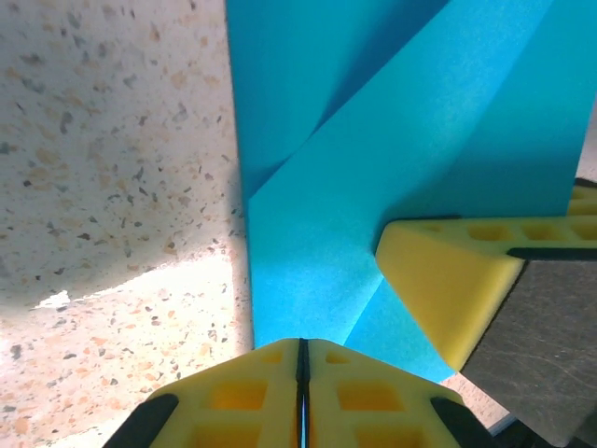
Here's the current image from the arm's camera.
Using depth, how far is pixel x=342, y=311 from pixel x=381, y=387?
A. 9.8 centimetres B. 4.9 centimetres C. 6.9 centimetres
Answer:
C
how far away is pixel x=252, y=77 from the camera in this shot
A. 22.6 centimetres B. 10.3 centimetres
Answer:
B
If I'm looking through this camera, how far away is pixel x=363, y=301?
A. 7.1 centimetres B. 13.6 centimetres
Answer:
B
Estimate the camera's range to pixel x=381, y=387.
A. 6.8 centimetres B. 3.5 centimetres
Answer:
A
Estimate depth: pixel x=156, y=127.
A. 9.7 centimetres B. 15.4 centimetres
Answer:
A
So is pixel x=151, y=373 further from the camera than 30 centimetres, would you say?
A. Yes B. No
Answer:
B
